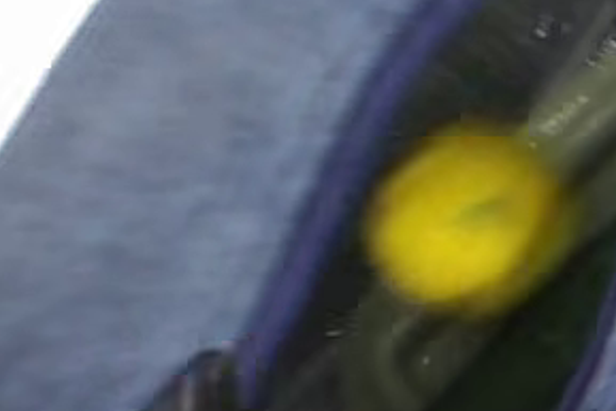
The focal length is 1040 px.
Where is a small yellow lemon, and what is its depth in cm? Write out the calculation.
Pixel: (461, 216)
Endpoints: (401, 293), (538, 156)
Size in pixels = sqrt((538 - 401)**2 + (293 - 156)**2) = 194 px
Real size ~ 2.9 cm
Depth = focal length * real size / size in pixels = 1040 * 2.9 / 194 = 15.5 cm
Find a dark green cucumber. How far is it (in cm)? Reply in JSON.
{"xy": [597, 111], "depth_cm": 15.6}
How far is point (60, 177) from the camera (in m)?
0.15
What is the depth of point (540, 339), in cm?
15.6
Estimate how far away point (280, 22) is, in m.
0.14
